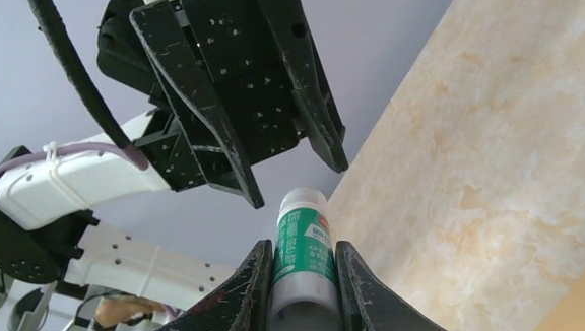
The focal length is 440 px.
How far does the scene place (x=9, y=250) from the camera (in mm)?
457

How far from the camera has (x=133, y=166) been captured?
1.250ft

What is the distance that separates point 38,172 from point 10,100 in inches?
15.56

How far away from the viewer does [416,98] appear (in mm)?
662

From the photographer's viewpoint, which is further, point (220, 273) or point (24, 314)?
point (24, 314)

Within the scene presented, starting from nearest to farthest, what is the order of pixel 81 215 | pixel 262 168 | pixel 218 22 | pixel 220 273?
pixel 218 22 < pixel 81 215 < pixel 220 273 < pixel 262 168

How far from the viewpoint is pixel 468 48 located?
59.1 centimetres

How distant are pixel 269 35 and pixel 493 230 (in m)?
0.293

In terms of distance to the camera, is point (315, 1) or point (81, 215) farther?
point (315, 1)

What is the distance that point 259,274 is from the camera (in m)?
0.107

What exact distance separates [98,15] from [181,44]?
568mm

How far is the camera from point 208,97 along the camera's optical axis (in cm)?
21.6

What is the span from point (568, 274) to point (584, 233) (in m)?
0.035

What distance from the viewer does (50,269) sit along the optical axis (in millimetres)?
476

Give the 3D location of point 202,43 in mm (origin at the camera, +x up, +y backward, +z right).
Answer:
(66, -244, -48)

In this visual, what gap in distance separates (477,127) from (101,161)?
397mm

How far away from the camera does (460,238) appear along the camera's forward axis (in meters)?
0.445

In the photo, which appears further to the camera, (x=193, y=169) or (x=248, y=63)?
(x=193, y=169)

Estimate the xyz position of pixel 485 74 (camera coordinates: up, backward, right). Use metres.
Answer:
(0.111, -0.529, 0.238)

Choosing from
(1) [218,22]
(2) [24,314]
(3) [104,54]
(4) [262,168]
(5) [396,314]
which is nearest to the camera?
(5) [396,314]

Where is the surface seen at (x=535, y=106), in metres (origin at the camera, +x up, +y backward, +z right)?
(0.060, -0.427, 0.244)

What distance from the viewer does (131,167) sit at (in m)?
0.384

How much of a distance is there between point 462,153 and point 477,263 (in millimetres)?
146
